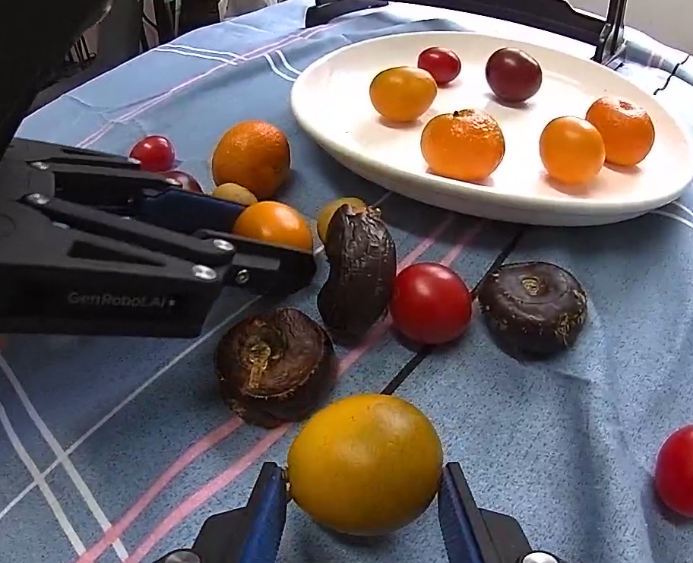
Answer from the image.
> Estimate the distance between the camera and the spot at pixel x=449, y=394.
~15.9 centimeters.
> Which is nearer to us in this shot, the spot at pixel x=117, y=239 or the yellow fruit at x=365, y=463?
The yellow fruit at x=365, y=463.
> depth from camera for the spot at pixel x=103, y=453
~14.6 centimeters.
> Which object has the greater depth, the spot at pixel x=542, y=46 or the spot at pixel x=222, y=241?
The spot at pixel x=542, y=46.
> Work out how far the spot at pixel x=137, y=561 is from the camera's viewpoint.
~11.8 centimeters.
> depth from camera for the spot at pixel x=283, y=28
~50.9 centimeters.
